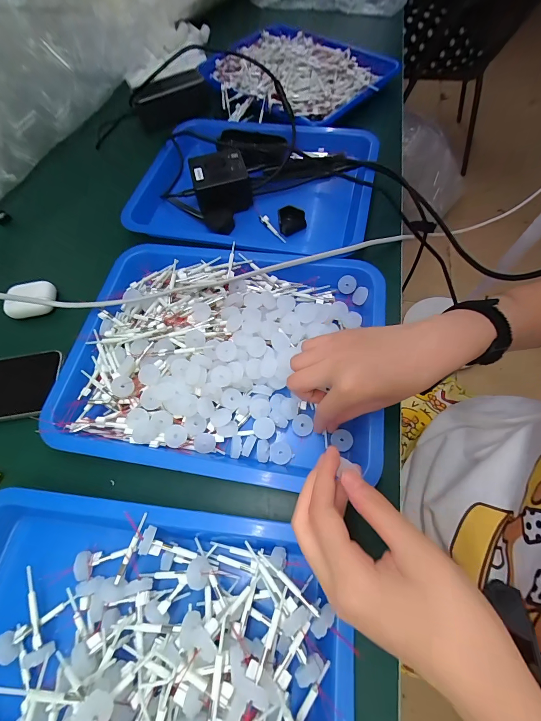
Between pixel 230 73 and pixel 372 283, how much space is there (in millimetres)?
513

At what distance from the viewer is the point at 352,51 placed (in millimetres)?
587

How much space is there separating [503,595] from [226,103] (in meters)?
0.73

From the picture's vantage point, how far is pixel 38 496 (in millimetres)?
272

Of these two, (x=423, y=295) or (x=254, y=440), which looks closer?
(x=254, y=440)

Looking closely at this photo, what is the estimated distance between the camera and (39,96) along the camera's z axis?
49.6 cm

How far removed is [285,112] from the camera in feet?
1.52

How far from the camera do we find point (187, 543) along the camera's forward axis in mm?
272

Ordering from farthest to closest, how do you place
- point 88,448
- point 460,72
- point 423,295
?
1. point 460,72
2. point 423,295
3. point 88,448

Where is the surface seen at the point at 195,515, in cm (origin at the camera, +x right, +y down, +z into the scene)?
(-6.3, 13.0, 25.8)

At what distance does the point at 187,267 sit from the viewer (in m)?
0.38

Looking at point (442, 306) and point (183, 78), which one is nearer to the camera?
point (183, 78)

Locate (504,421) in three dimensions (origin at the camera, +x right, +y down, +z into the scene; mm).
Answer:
(310, 81, 407)

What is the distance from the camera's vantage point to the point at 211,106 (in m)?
0.53

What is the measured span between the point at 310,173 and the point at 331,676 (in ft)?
1.85

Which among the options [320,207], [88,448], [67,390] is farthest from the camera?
[320,207]

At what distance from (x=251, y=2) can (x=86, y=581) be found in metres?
1.04

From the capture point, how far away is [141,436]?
29.6 centimetres

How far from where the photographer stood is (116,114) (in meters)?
0.56

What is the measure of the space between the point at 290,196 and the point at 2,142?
45.7 centimetres

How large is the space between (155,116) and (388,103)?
445 millimetres

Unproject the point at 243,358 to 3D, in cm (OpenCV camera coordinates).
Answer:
(-2.8, -0.3, 31.4)

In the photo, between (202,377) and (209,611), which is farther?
(202,377)
